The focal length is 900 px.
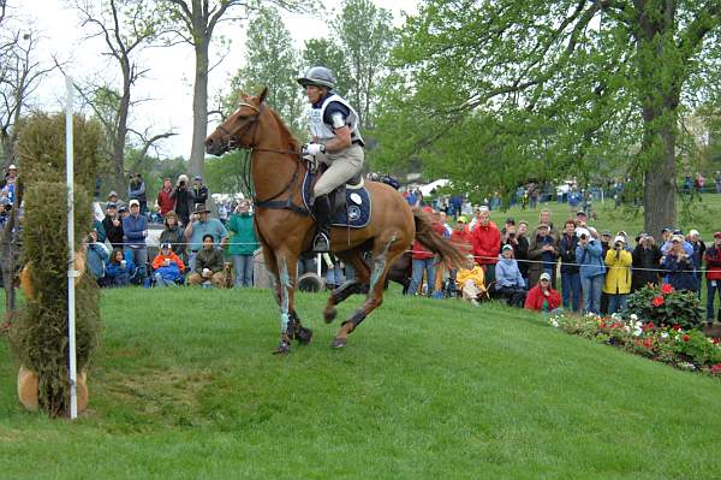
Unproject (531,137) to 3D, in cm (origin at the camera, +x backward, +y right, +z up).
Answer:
(-2586, 494, 295)

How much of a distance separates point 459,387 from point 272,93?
56475 millimetres

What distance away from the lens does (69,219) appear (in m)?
8.23

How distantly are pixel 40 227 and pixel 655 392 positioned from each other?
8.18 m

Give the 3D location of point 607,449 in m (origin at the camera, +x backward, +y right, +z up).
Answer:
(-9.02, 2.49, -2.10)

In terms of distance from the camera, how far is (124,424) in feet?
27.9

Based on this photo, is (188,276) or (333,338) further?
(188,276)

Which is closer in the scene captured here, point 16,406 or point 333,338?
point 16,406

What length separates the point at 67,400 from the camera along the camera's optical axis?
841cm

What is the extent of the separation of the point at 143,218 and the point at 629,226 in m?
26.6

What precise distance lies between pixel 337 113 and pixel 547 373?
4.31 meters

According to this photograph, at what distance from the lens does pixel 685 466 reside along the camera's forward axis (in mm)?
8820

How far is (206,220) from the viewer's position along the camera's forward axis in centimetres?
1933

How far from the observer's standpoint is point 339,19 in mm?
65125

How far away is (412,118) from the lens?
1104 inches

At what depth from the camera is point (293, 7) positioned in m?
32.1

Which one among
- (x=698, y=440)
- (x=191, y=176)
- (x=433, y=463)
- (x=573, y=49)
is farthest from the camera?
(x=191, y=176)

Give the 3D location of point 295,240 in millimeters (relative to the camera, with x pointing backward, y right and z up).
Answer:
(-10938, -799, 0)

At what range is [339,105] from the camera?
436 inches

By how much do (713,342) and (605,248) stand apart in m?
4.75

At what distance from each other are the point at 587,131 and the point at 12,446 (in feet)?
67.5

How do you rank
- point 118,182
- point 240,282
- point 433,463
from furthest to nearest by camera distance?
point 118,182, point 240,282, point 433,463

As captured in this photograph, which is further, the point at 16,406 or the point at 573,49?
the point at 573,49
